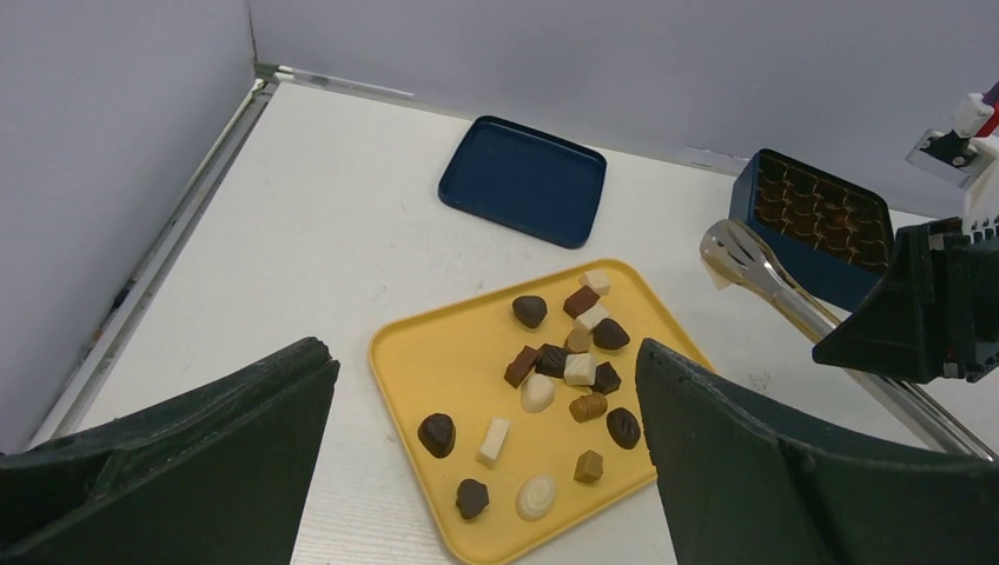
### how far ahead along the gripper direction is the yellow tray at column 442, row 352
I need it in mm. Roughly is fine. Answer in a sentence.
The approach depth from the fingertips to the yellow tray is about 169 millimeters.

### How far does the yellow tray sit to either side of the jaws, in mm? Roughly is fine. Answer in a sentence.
The lateral offset of the yellow tray from the gripper fingertips is 47 millimeters left.

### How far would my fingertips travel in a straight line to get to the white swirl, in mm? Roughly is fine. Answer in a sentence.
The separation between the fingertips and the white swirl measures 283 millimeters.

